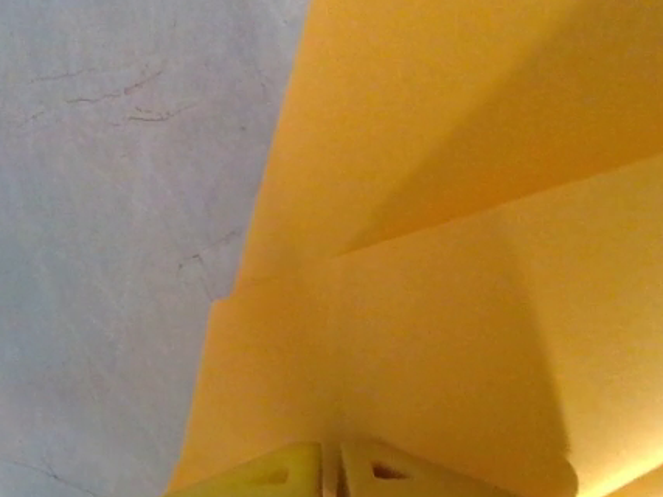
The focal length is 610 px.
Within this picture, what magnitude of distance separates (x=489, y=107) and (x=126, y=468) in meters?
0.113

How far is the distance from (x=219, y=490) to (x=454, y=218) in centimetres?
4.3

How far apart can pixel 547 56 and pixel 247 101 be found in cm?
4.4

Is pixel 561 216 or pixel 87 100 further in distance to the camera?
pixel 87 100

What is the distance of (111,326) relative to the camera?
12.5 centimetres

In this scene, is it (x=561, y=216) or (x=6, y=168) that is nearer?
(x=561, y=216)

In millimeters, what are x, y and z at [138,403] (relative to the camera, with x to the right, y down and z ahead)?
(-40, 32, 125)

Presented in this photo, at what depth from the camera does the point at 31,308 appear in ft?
0.471

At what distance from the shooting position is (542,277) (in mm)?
65

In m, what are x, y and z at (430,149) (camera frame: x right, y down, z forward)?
(0.011, -0.011, 0.071)

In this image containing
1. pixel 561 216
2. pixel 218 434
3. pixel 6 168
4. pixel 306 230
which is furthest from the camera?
pixel 6 168

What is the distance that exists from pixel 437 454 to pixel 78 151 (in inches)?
3.42

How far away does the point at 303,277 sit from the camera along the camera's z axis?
0.087m

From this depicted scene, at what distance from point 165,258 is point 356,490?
5.5 centimetres

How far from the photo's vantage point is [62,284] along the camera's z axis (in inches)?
5.23

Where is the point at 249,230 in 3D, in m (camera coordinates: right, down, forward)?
(-0.013, -0.003, 0.095)

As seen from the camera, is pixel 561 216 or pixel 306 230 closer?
pixel 561 216

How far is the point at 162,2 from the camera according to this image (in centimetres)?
9.5

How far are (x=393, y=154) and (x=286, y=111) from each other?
0.059ft

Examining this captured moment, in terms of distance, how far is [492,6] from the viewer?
0.064 metres

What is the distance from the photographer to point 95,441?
140 mm

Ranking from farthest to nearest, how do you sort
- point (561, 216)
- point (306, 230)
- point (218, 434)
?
1. point (218, 434)
2. point (306, 230)
3. point (561, 216)

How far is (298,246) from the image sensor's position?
0.086 m
